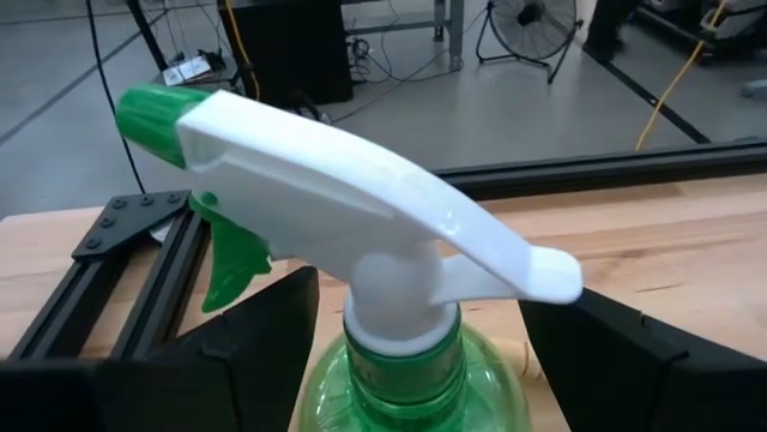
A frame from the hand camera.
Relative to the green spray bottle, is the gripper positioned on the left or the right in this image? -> right
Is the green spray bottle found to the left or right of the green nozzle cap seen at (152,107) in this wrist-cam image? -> right
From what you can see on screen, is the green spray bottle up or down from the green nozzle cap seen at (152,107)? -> down
